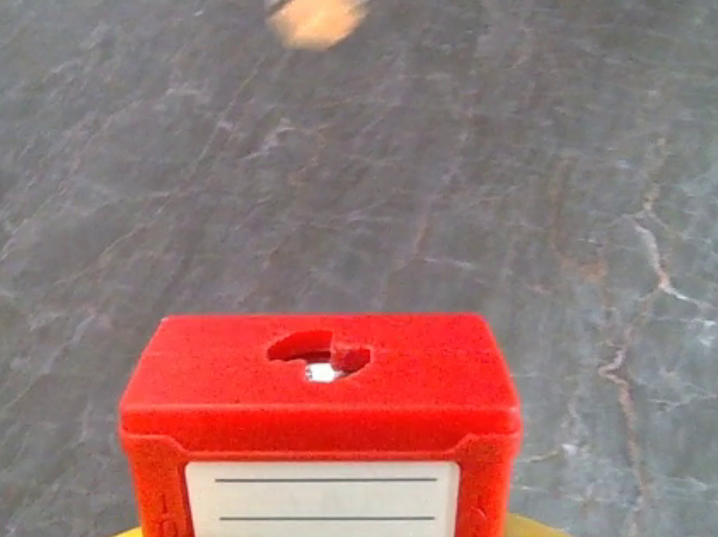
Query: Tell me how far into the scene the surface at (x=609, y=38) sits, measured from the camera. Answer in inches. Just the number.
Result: 14.5
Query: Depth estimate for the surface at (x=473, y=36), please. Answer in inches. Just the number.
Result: 14.9
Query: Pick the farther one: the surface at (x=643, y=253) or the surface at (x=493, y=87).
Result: surface at (x=493, y=87)
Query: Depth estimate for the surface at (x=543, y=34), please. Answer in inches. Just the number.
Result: 14.7
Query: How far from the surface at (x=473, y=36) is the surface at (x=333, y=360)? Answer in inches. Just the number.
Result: 13.4
